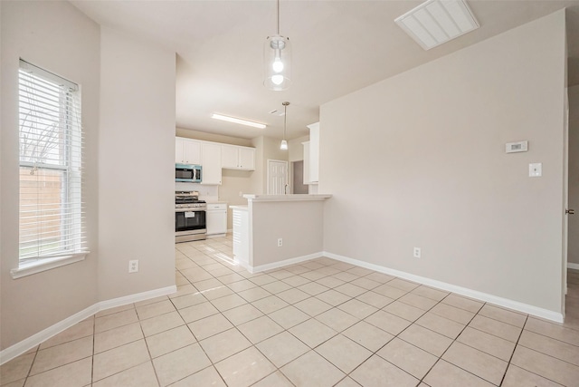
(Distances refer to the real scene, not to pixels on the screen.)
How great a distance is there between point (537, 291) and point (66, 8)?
4.77m

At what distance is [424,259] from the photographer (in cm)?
291

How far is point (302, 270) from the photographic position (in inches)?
134

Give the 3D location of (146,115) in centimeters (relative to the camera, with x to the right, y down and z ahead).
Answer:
(-148, -80, 245)

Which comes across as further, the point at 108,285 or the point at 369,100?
the point at 369,100

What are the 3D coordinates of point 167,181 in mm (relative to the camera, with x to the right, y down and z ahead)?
(-1337, -129, 2604)

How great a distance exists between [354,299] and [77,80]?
329cm

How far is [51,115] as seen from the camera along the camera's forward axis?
6.08 ft

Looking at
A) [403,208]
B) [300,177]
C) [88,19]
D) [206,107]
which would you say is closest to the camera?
[88,19]

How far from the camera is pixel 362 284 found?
9.54 feet

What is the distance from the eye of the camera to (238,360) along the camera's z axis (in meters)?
1.58

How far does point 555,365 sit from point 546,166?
5.20ft

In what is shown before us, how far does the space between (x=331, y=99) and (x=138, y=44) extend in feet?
9.05

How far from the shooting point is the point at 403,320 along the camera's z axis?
208 centimetres

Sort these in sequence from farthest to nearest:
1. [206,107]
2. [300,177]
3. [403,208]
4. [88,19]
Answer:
[300,177] > [206,107] > [403,208] > [88,19]

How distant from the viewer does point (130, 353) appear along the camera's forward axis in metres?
1.65

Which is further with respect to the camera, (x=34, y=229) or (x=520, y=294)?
(x=520, y=294)

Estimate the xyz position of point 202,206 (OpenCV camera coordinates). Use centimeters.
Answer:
(-207, 30, 562)

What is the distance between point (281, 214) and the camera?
3.60m

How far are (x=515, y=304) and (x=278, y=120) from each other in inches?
184

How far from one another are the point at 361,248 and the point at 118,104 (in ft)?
11.4

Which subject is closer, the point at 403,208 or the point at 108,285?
the point at 108,285

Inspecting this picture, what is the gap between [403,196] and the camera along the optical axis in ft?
10.2
